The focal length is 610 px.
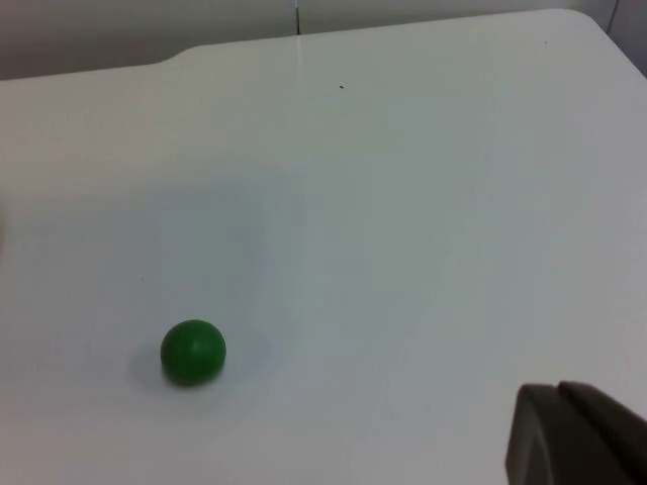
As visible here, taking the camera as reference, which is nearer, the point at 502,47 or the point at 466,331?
the point at 466,331

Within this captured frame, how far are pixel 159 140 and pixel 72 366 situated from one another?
0.263 m

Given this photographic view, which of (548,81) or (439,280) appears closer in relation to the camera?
(439,280)

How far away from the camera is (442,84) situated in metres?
0.681

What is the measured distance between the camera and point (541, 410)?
10.6 cm

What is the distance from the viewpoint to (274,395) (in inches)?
17.09

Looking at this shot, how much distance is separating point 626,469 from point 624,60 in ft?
2.392

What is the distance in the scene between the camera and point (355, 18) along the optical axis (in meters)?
0.793

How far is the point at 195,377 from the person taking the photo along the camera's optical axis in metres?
0.425

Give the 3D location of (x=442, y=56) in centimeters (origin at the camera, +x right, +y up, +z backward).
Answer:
(13.9, 23.7, -71.9)

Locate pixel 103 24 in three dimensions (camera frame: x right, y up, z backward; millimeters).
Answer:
(-263, 284, -748)

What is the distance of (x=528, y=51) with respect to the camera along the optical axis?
2.369ft

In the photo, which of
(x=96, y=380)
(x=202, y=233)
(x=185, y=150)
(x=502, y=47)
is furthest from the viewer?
(x=502, y=47)

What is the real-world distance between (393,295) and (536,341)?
0.111 metres

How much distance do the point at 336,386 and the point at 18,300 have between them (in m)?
0.263

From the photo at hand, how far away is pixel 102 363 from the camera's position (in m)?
0.455

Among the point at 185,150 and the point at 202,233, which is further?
the point at 185,150

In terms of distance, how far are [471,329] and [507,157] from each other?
21.2cm

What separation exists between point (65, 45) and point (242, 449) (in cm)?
58.2

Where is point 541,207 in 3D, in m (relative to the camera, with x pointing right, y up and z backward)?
(0.195, 0.047, -0.552)

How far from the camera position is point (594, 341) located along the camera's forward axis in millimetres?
458

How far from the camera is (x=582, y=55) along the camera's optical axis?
714 millimetres

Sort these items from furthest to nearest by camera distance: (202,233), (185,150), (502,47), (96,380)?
(502,47)
(185,150)
(202,233)
(96,380)
